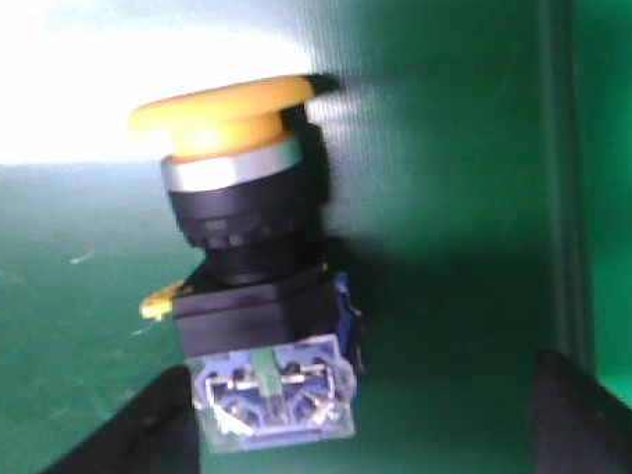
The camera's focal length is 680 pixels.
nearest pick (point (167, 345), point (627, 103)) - Point (167, 345).
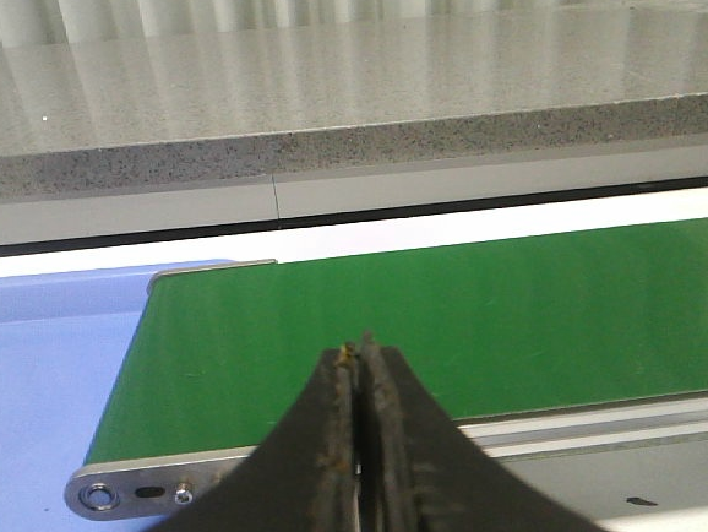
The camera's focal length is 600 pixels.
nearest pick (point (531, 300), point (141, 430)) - Point (141, 430).
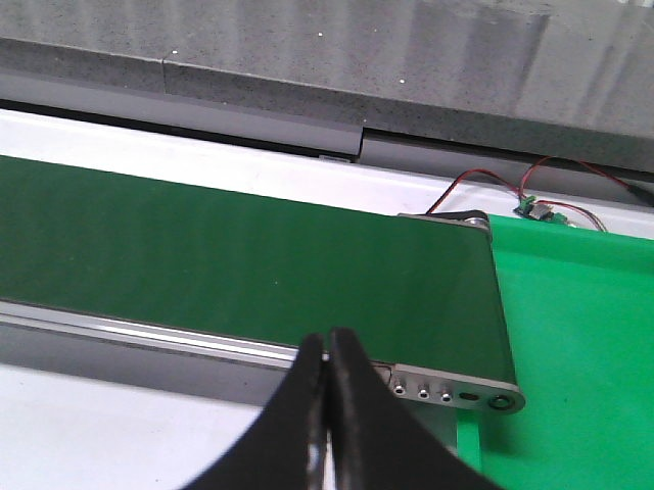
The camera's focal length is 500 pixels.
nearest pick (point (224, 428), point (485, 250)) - Point (224, 428).
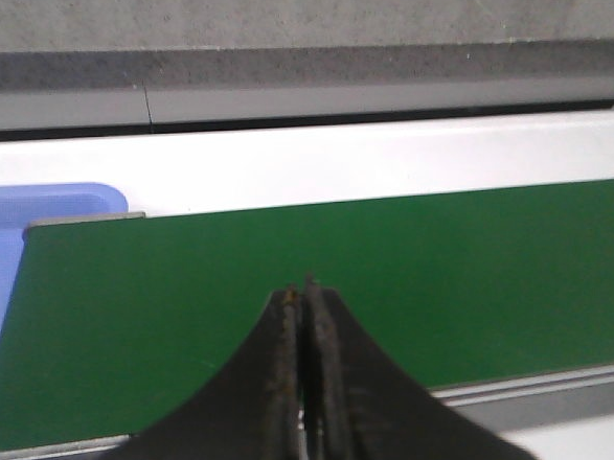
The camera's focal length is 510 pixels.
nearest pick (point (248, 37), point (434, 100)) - Point (248, 37).
